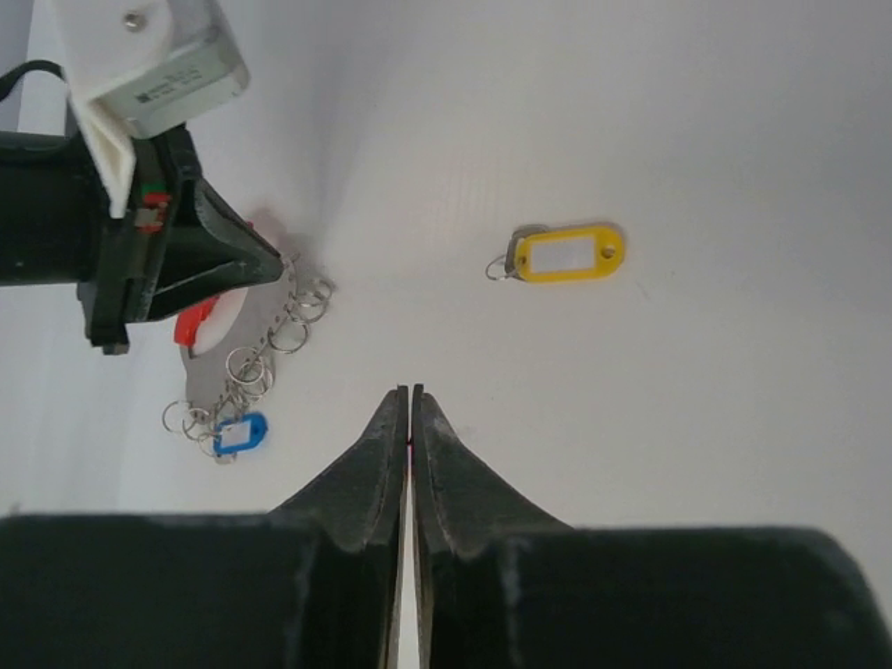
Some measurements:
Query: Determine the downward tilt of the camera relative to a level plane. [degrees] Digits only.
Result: 57
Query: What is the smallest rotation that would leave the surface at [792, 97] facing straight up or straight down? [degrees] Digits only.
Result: 0
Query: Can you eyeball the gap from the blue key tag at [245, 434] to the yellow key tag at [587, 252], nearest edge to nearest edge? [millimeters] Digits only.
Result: 191
